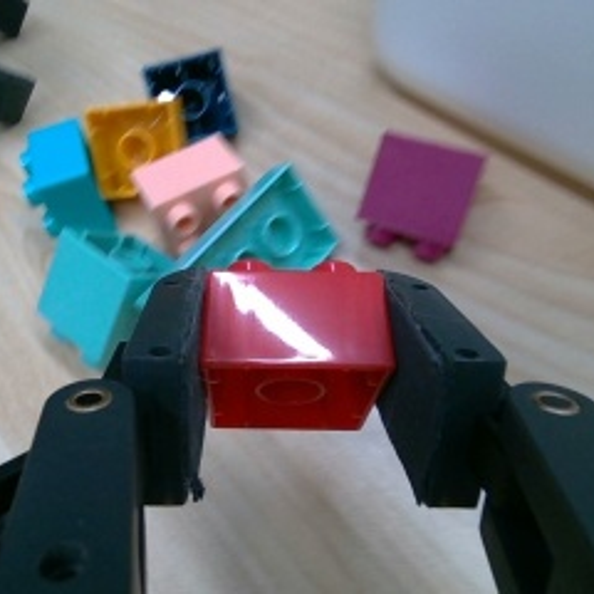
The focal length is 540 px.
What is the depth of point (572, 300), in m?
0.160
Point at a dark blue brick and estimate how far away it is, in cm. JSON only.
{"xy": [196, 92], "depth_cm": 21.3}
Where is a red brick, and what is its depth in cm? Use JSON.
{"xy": [298, 347], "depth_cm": 9.4}
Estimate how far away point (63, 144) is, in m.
0.183
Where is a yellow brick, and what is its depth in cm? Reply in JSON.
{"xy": [134, 147], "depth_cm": 19.4}
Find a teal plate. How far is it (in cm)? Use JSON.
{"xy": [275, 228], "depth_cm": 17.0}
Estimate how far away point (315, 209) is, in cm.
17.2
